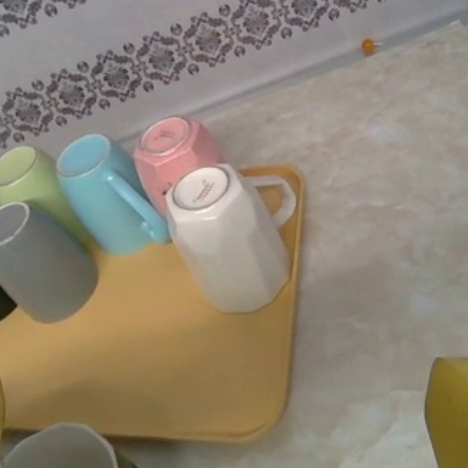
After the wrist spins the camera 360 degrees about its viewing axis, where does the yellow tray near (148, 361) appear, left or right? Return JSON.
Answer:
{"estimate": "left"}
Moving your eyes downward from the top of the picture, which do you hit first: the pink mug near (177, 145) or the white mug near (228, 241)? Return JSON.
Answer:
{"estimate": "the pink mug"}
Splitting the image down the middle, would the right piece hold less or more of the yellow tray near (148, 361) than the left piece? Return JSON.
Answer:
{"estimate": "less"}
